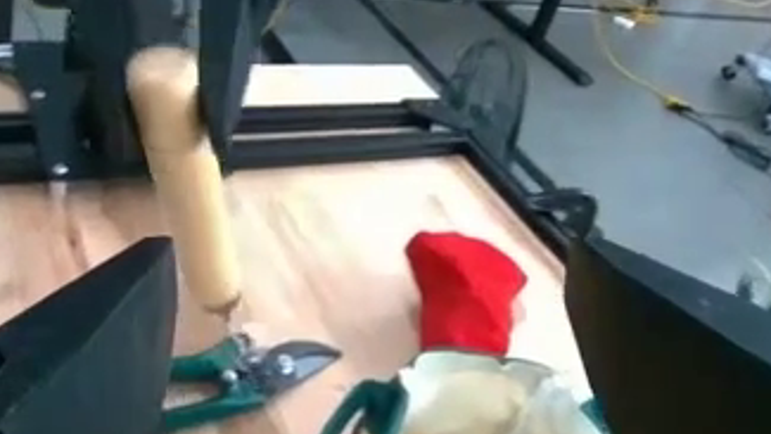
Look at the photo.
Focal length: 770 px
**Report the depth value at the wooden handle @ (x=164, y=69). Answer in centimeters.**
~17.0 cm

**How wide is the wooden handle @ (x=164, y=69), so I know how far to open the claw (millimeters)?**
~16 mm

